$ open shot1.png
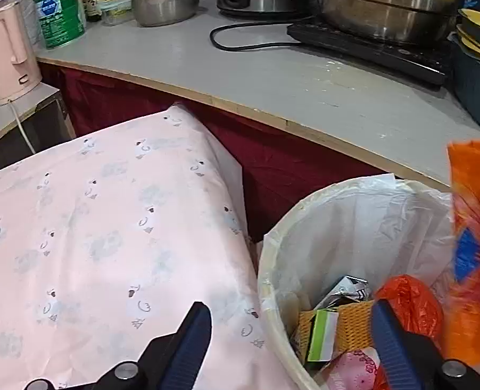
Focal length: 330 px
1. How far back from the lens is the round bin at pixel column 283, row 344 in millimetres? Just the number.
197
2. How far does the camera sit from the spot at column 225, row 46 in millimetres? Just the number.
540
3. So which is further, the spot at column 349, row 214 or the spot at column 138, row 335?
spot at column 349, row 214
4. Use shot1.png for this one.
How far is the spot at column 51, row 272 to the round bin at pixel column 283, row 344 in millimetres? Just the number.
231
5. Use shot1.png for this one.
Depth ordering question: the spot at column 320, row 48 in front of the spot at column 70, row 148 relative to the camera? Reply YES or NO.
NO
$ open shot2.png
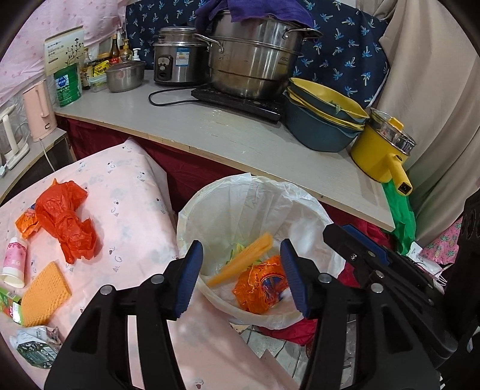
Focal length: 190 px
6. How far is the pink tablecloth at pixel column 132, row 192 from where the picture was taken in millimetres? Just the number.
285
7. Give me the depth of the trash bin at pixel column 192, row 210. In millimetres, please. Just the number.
270
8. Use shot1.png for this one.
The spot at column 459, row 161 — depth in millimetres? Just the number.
158
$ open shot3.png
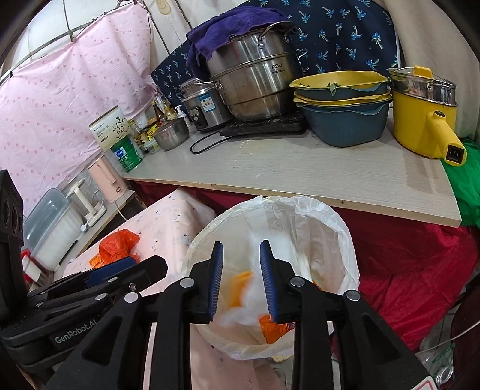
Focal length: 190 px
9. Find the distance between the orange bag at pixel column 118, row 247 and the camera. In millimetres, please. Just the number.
347
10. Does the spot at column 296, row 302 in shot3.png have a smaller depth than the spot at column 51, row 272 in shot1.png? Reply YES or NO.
YES
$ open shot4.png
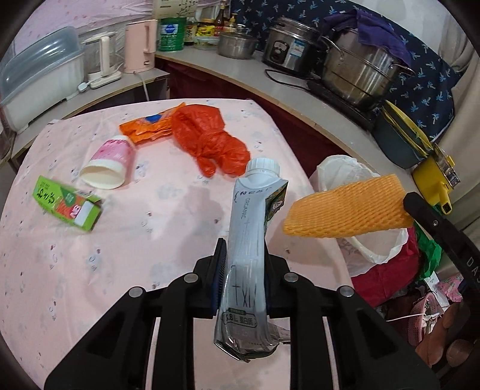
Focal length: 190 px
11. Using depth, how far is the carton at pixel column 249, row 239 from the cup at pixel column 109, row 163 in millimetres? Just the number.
230
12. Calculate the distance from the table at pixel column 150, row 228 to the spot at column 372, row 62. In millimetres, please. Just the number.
709
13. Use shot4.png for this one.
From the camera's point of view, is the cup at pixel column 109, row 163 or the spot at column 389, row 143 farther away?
spot at column 389, row 143
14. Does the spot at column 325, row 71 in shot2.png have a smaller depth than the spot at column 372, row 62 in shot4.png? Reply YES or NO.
NO
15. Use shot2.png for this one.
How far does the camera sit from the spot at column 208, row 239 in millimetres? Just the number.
376
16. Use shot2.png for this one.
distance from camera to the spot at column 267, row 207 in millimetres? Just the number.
368
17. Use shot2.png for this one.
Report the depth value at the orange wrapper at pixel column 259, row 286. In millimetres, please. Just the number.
308
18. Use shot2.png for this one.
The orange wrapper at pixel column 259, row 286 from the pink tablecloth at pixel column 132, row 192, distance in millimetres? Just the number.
285
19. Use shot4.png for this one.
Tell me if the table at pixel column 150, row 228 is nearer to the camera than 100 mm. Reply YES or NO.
NO
